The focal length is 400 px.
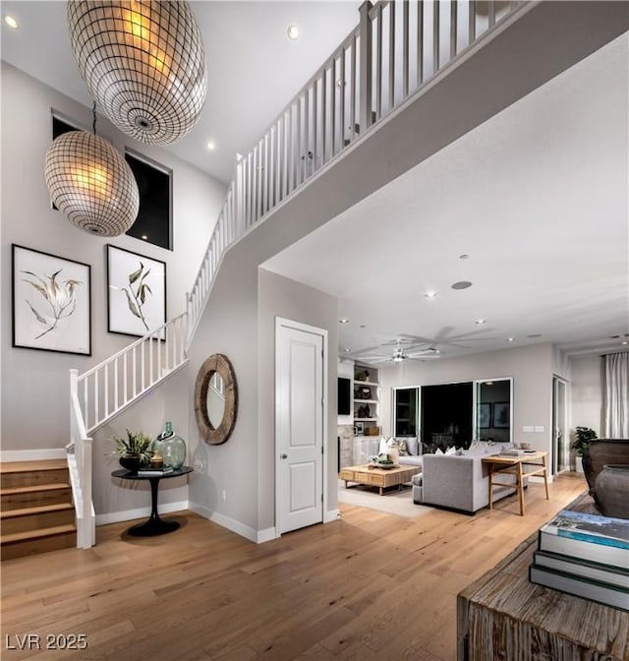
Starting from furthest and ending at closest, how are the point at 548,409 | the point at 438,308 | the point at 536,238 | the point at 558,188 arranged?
the point at 548,409
the point at 438,308
the point at 536,238
the point at 558,188

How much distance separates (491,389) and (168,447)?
7.44 m

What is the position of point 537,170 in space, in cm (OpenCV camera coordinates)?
(145, -104, 260)

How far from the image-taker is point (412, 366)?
432 inches

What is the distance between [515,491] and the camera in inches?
258

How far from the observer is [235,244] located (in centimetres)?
471

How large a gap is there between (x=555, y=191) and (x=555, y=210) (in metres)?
0.32

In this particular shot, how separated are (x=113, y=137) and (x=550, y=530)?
6.68 m

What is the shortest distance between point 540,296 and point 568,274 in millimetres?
806

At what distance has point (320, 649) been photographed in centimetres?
234

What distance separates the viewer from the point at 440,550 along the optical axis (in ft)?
13.0

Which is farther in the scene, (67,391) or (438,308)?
(438,308)

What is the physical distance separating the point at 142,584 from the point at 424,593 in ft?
7.20

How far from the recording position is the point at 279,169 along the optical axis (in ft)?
13.5

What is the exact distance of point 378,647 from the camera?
7.75 feet

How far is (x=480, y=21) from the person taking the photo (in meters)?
4.61

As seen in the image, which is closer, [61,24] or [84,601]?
[84,601]

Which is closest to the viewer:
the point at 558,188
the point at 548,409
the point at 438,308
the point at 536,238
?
the point at 558,188

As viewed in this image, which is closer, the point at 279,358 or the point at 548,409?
the point at 279,358

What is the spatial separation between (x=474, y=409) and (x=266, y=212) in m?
7.55

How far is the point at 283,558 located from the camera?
3645 millimetres

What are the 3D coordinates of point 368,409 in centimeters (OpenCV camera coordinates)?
(151, 224, 1123)

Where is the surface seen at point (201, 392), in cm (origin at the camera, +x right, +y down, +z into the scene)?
(-145, 80, 512)
